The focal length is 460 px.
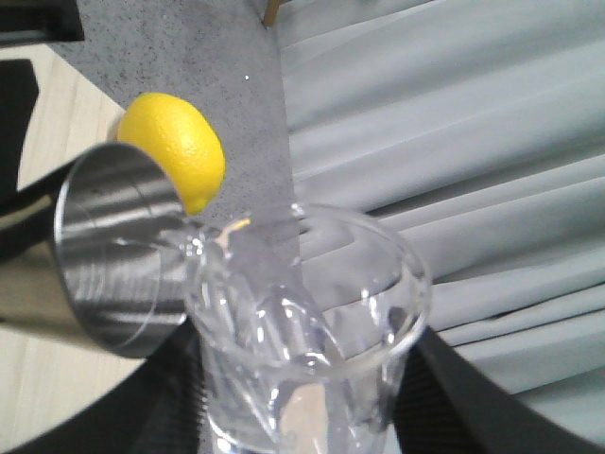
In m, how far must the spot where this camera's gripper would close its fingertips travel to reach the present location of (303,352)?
0.010

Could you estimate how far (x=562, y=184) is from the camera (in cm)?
54.7

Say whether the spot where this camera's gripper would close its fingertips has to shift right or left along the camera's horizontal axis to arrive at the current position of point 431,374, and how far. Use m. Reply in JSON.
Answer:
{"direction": "right", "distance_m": 0.022}

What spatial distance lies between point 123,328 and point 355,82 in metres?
0.704

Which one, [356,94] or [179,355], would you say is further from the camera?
[356,94]

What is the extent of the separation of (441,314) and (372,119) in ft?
1.109

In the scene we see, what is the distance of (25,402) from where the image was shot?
0.707 ft

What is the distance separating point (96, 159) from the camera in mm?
94

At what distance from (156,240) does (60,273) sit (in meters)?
0.027

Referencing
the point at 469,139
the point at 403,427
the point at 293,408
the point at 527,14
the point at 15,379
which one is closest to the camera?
the point at 293,408

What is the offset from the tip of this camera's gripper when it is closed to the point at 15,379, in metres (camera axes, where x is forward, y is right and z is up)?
(0.096, -0.134, -0.043)

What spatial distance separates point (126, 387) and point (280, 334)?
47 mm

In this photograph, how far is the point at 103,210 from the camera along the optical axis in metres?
0.101

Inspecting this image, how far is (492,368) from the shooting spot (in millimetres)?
510

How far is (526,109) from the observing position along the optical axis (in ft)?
1.990

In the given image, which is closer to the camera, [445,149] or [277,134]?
[445,149]

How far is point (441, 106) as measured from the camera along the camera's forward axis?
0.710m

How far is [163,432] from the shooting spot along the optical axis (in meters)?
0.074

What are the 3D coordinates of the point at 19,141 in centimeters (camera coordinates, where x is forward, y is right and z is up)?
(11.1, -6.8, 1.8)

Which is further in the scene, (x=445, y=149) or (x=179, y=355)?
(x=445, y=149)

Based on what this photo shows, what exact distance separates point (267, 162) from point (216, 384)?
0.566 metres

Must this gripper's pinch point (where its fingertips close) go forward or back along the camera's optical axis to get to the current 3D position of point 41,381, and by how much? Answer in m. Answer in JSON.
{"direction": "forward", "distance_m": 0.108}

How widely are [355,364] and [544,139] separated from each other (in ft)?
1.995

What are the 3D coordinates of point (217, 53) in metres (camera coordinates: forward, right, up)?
(0.583, -0.110, 0.204)

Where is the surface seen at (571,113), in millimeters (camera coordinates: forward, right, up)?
(585, 332, 129)

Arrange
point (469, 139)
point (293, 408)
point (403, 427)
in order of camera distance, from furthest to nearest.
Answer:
1. point (469, 139)
2. point (403, 427)
3. point (293, 408)

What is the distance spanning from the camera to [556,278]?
20.13 inches
